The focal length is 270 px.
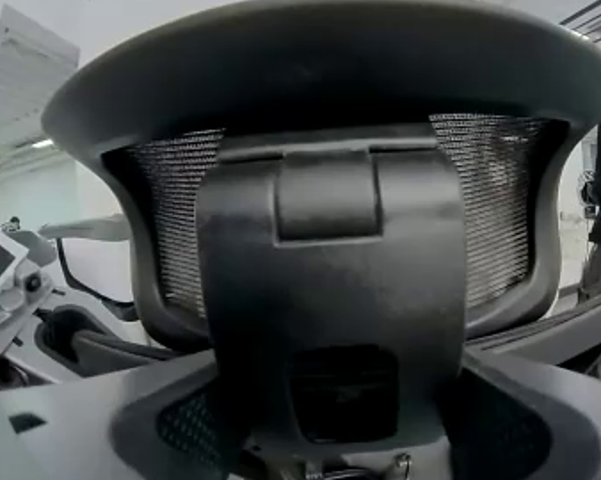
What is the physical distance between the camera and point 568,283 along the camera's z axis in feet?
5.03

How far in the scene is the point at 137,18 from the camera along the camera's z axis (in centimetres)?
144.1

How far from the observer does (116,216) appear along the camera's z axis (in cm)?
126.1

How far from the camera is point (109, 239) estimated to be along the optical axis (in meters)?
1.17

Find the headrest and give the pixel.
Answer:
[335,79]

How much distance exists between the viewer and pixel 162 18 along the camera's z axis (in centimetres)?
143.1

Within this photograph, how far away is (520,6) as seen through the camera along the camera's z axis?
3.30 metres
